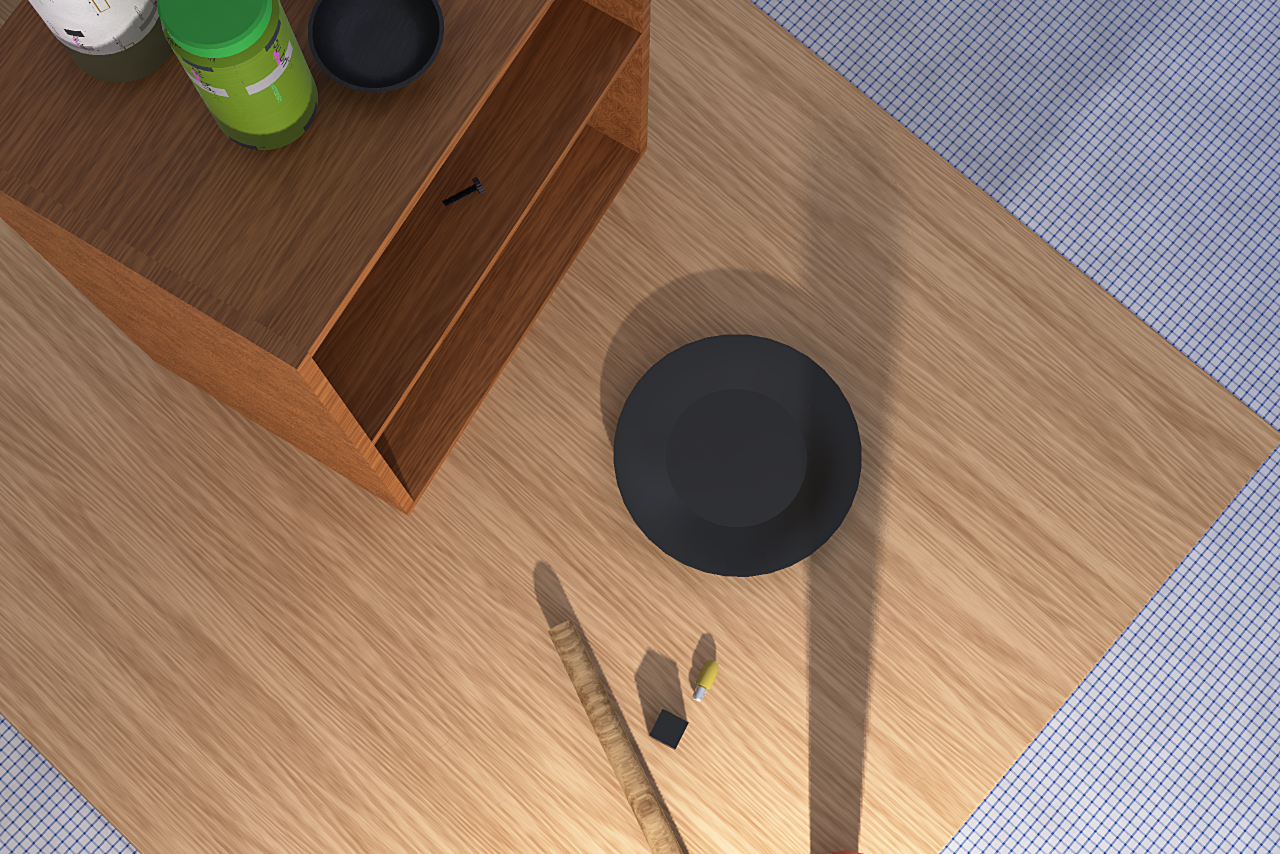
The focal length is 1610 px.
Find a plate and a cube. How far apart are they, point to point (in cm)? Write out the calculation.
Plate: at (737, 455), depth ≈ 154.7 cm
Cube: at (668, 729), depth ≈ 146.4 cm
Difference across the image ≈ 25.8 cm
Depth difference = 154.7 − 146.4 = 8.3 cm
Total distance = √(difference across the image² + depth difference²) = √(25.8² + 8.3²) = 27.1 cm
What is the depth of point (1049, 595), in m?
1.52
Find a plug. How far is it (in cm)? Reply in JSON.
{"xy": [705, 679], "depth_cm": 148.7}
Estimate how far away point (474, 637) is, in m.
1.51
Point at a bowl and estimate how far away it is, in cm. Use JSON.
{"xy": [375, 41], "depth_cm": 106.7}
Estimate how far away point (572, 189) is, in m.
1.60
